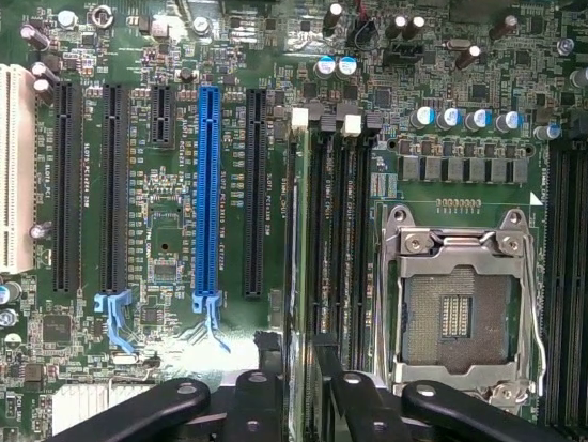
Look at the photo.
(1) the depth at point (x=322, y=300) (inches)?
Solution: Its depth is about 7.6 inches.
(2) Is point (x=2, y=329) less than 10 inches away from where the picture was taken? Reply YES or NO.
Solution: YES
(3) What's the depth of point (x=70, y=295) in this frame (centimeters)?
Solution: The camera is 18.5 centimeters from point (x=70, y=295).
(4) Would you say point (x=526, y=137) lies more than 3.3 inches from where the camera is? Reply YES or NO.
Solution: YES
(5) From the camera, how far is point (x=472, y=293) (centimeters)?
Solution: 19.9 centimeters, roughly.
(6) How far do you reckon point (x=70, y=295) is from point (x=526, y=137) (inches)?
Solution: They're about 8.8 inches apart.
